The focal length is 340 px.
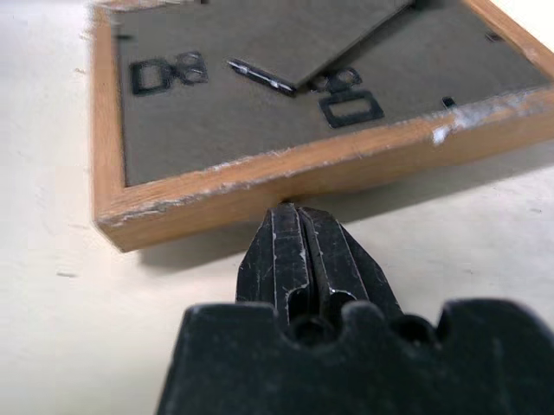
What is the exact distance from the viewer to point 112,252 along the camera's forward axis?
10.8 centimetres

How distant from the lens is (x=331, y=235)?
0.296 ft

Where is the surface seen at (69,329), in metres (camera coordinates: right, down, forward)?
(-0.060, 0.036, 0.099)

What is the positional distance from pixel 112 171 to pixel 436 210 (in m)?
0.11

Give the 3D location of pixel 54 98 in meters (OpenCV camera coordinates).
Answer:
(-0.096, -0.047, 0.148)

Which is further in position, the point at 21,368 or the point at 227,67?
the point at 227,67

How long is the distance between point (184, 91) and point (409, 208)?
9.3 cm

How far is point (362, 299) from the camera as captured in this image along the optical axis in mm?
63

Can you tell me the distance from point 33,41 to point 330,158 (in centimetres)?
17.3

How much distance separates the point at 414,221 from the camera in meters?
0.12

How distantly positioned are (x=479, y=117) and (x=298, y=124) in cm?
6.1

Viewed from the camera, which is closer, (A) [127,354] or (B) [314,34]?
(A) [127,354]

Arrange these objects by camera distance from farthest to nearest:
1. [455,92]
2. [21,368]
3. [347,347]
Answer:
[455,92] > [21,368] > [347,347]

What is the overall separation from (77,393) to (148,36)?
142 mm

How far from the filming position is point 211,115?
0.12 meters

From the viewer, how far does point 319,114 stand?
121 mm

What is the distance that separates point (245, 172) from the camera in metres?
0.10

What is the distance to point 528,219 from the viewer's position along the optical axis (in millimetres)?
118

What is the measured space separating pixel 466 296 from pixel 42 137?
165 millimetres

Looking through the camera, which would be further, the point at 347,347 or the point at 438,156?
the point at 438,156

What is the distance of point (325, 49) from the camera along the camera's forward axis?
0.14m

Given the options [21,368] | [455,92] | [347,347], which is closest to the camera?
[347,347]

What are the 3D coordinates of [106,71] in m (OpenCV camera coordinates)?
(-0.067, -0.055, 0.138)
